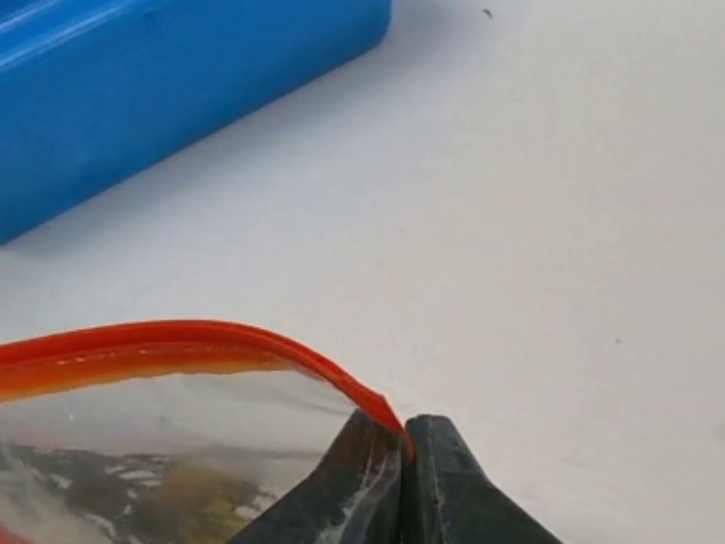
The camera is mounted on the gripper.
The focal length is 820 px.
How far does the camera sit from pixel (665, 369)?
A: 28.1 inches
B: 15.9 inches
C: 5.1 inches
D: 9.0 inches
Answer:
B: 15.9 inches
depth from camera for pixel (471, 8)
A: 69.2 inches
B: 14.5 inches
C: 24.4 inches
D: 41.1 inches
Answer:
C: 24.4 inches
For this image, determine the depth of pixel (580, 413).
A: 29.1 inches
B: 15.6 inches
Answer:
B: 15.6 inches
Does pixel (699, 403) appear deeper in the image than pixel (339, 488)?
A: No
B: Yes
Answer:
B: Yes
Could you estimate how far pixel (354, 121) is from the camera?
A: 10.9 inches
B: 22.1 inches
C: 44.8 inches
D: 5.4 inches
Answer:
B: 22.1 inches
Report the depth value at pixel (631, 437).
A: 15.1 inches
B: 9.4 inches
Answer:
A: 15.1 inches
